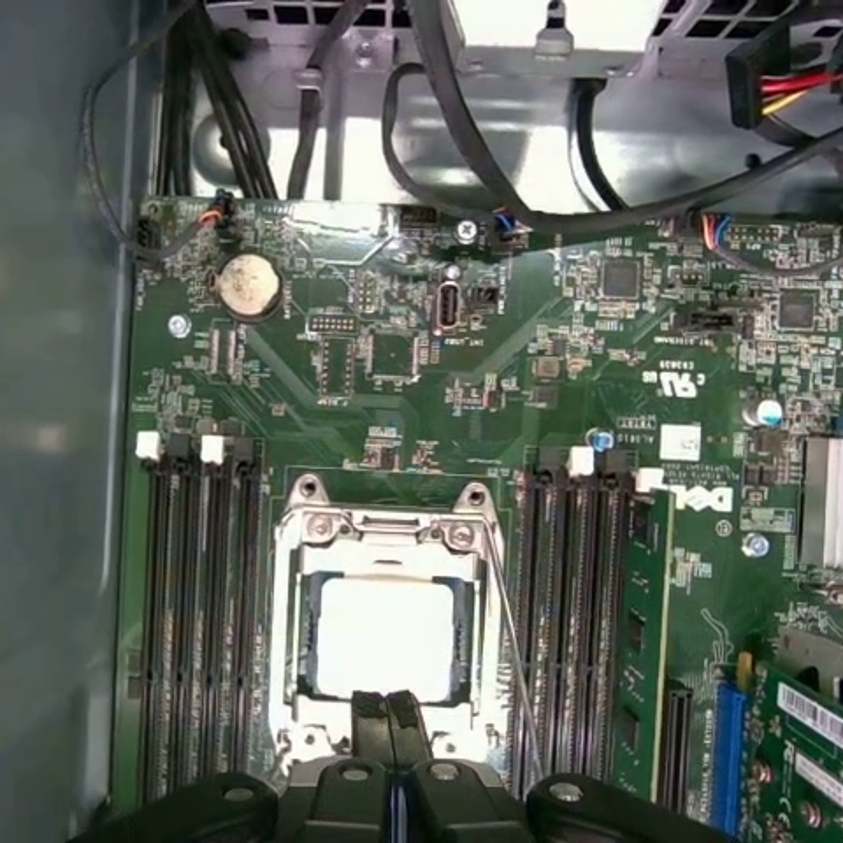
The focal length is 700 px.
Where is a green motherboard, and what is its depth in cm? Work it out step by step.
Pixel: (613, 403)
Edge pixels: (126, 504), (802, 526)
Size in pixels = sqrt((802 - 126)^2 + (526 - 504)^2) = 676 px
Physical size: about 22.5 cm
Distance from the camera = focal length * physical size / size in pixels = 700 * 22.5 / 676 = 23.3 cm
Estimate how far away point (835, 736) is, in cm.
17.5
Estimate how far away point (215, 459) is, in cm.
21.7
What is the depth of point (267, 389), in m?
0.234
